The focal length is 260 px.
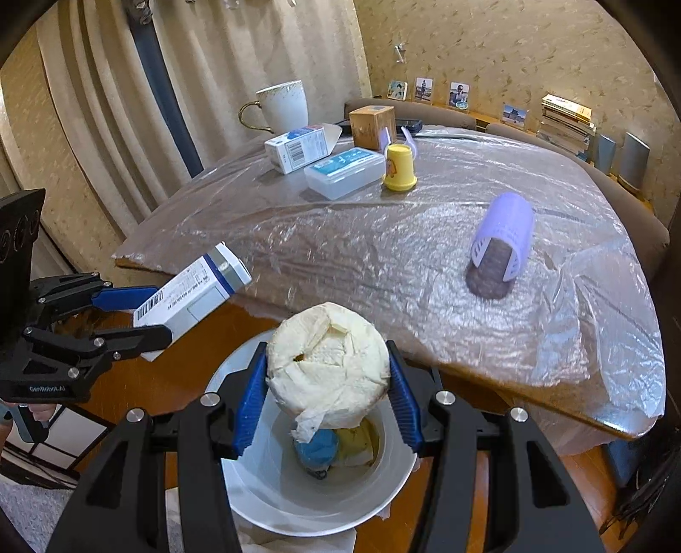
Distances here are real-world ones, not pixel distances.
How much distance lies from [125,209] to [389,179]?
4.663ft

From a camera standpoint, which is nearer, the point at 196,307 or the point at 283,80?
the point at 196,307

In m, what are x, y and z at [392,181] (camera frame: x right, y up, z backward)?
(0.066, 0.106, -0.245)

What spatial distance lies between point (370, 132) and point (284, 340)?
0.33m

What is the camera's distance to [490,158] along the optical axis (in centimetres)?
27.5

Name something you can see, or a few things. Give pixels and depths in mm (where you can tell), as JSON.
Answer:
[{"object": "soft paper wad", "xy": [328, 357], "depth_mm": 99}, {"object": "white bin", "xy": [256, 481]}]

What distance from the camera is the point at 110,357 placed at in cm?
10.5

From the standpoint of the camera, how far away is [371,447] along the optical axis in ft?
1.31

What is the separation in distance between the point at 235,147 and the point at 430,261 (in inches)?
54.22

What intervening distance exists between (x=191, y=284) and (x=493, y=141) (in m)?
0.45

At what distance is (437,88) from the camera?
103.9 cm

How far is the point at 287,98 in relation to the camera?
376 millimetres

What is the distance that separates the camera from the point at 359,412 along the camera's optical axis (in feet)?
0.30

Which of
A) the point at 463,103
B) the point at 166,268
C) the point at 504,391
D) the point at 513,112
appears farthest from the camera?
the point at 463,103

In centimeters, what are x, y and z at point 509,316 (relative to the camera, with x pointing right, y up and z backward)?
(11.4, -2.0, -13.4)

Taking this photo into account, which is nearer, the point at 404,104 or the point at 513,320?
the point at 513,320

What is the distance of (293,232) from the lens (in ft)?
0.76

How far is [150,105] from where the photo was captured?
0.80 meters
